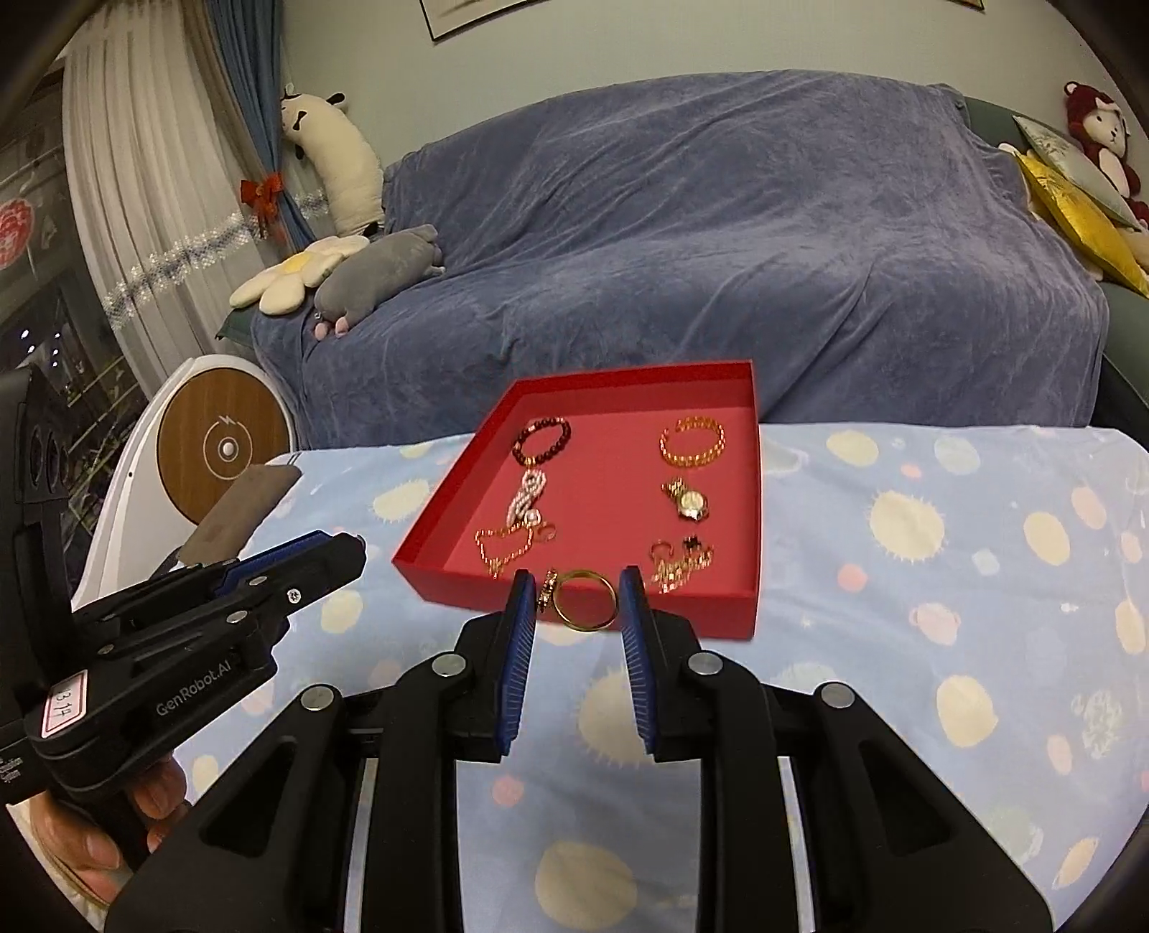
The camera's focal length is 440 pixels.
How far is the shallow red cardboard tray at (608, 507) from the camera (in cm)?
34.5
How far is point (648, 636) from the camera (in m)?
0.091
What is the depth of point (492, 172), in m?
1.195
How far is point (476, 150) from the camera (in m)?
1.183
